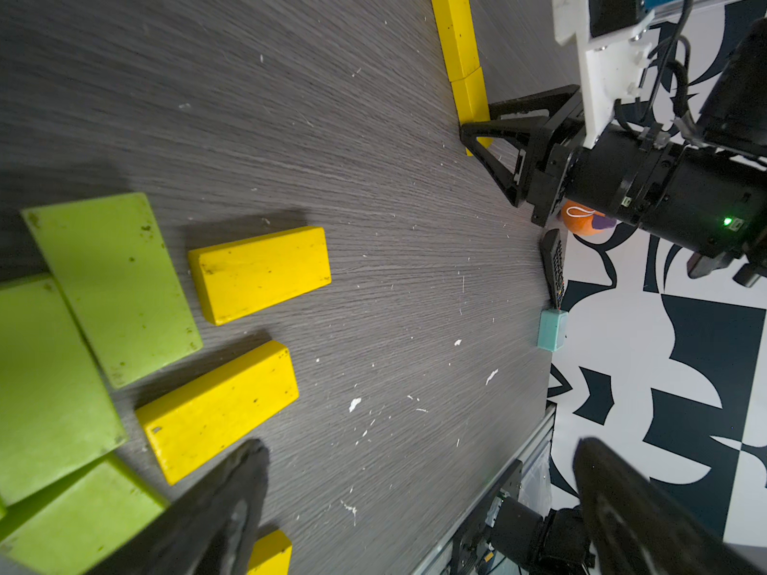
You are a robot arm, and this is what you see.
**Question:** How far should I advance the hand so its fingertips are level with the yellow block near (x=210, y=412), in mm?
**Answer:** 37 millimetres.

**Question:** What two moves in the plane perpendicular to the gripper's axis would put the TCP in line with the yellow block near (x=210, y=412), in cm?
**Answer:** Left: 8.8 centimetres, down: 2.3 centimetres.

